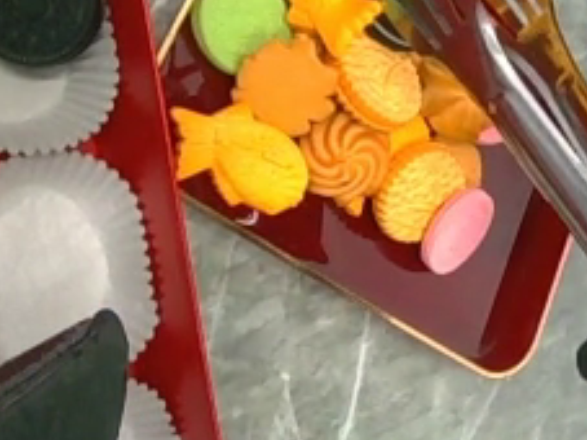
> From the camera's viewpoint, should the round orange cookie seen at column 347, row 156 be moved right or left to close the sideways gap to the pink cookie seen at column 456, row 231?
Options: right | left
right
> Would a gripper starting at the right edge of the image have less or more risk of hitting the pink cookie seen at column 456, row 231 than one at the left edge?
Options: more | less
more
